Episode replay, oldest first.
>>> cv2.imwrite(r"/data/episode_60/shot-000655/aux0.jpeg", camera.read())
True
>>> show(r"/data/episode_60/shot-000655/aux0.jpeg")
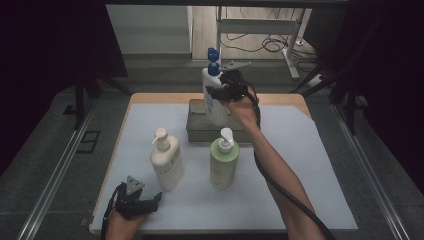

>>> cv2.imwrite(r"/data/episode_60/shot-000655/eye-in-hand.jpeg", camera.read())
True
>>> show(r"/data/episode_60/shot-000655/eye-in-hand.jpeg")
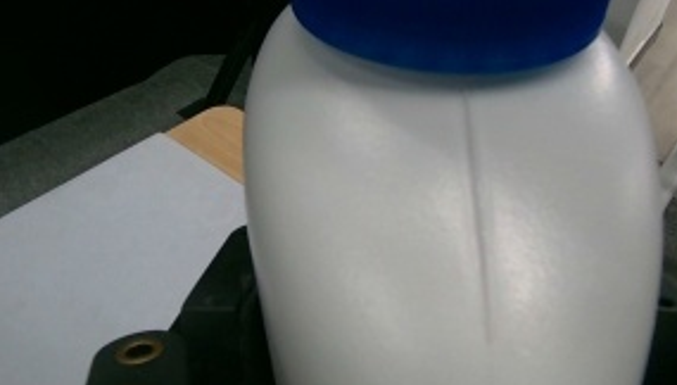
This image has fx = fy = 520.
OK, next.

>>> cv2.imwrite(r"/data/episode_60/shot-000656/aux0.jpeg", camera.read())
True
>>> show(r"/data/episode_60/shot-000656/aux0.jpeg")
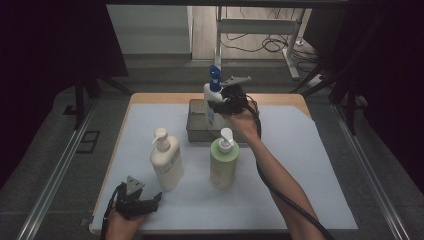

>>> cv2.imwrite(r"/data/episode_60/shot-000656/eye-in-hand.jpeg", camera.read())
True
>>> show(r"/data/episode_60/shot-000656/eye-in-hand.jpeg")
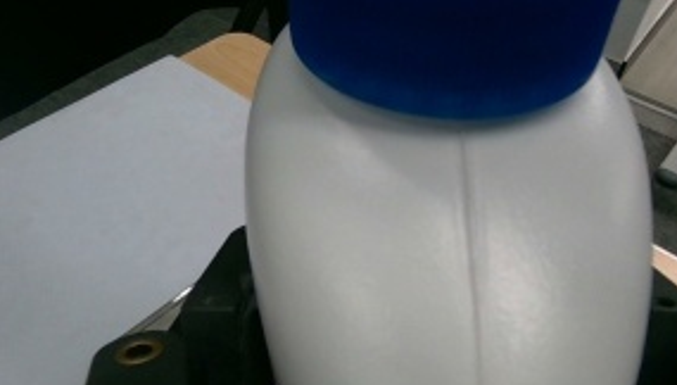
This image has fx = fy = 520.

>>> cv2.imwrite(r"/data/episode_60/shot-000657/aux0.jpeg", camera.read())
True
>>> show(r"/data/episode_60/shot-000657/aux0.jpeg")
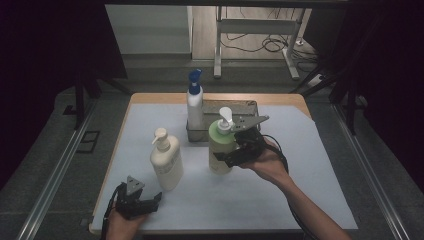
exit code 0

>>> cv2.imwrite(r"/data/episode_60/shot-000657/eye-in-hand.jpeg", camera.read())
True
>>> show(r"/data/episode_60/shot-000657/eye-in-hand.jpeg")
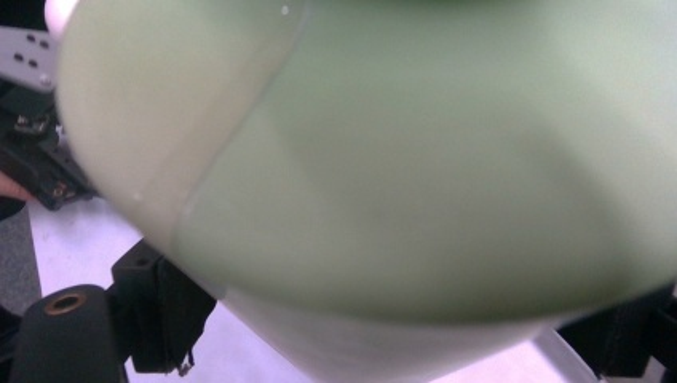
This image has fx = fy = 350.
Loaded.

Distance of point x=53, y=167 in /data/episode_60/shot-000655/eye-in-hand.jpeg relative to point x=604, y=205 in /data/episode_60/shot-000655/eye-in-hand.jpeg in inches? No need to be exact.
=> Around 65 inches
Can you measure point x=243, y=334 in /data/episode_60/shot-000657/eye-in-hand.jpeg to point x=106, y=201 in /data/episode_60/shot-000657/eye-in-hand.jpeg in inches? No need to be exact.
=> Around 7 inches
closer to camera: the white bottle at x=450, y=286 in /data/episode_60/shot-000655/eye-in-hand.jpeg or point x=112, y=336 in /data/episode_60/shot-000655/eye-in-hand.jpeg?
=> The white bottle at x=450, y=286 in /data/episode_60/shot-000655/eye-in-hand.jpeg
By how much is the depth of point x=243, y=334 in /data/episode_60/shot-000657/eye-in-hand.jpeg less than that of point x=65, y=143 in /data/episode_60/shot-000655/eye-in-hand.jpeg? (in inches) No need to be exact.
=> 52 inches
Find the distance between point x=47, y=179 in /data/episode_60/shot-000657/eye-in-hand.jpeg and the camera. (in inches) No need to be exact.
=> Around 10 inches
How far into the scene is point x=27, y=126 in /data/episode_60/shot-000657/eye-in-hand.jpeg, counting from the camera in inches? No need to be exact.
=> Around 10 inches
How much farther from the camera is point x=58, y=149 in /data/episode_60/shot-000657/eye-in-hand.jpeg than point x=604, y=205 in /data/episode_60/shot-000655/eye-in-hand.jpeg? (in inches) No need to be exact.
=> 8 inches
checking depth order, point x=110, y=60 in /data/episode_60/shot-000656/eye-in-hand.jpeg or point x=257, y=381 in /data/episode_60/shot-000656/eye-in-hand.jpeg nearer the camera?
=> Point x=257, y=381 in /data/episode_60/shot-000656/eye-in-hand.jpeg
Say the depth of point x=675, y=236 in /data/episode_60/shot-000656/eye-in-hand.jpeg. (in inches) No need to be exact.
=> Around 44 inches
